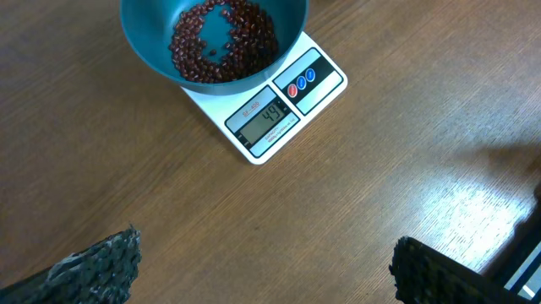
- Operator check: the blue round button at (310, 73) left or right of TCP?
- Looks like right.
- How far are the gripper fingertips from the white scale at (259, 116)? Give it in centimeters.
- That's about 22.8 cm.
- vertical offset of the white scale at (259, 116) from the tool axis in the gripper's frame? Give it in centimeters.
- Go 2.8 cm down.
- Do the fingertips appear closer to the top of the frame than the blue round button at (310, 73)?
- No.
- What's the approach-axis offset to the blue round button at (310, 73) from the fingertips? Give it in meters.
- I'd say 0.261 m.
